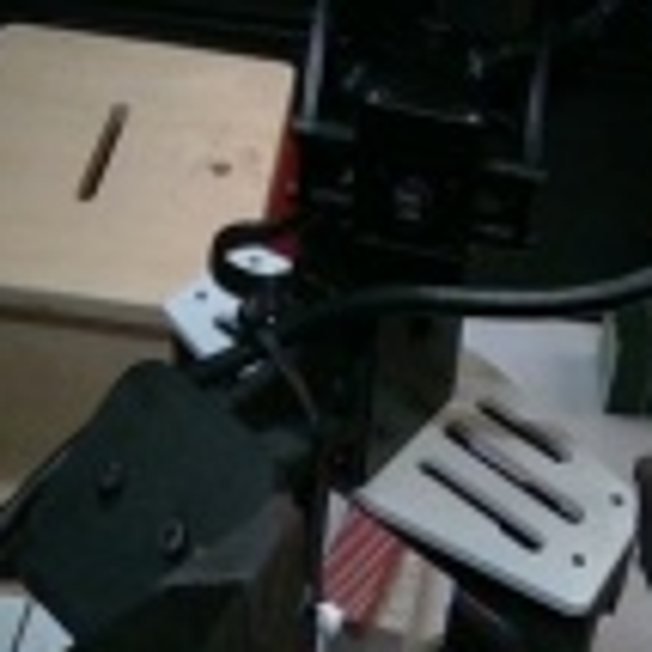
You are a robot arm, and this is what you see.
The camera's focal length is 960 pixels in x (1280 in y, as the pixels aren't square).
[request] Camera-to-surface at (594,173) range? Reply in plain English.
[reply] Around 57.8 cm.
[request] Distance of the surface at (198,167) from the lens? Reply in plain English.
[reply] The surface at (198,167) sits about 40.1 cm away.
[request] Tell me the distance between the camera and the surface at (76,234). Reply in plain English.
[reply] I'd say 37.6 cm.
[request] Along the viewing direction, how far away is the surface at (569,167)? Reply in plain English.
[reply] The camera is 57.9 cm from the surface at (569,167).
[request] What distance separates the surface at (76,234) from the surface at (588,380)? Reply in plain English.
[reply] Best guess: 25.0 cm.
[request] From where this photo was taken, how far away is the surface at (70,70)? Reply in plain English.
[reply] The surface at (70,70) sits about 44.1 cm away.
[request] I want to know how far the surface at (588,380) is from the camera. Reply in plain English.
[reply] About 47.4 cm from the camera.
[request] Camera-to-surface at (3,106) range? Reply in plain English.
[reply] That's 42.2 cm.
